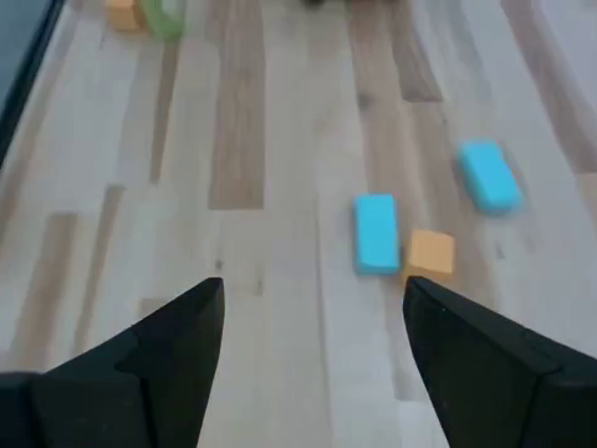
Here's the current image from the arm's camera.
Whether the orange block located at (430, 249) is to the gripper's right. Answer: yep
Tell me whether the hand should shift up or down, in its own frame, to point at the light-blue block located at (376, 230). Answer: Move the gripper down.
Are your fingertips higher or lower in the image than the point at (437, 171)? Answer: The fingertips are lower in the image.
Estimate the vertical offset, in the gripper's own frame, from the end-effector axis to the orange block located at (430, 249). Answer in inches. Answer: Move 2.2 in down.
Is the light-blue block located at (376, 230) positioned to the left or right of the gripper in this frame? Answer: Right, as far as I can tell.
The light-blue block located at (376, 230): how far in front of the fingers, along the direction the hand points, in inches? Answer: 7.2 in from the fingertips.
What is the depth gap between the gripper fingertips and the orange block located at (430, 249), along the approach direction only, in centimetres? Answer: About 15.7 cm.
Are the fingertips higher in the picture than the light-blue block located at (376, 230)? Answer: Nope.
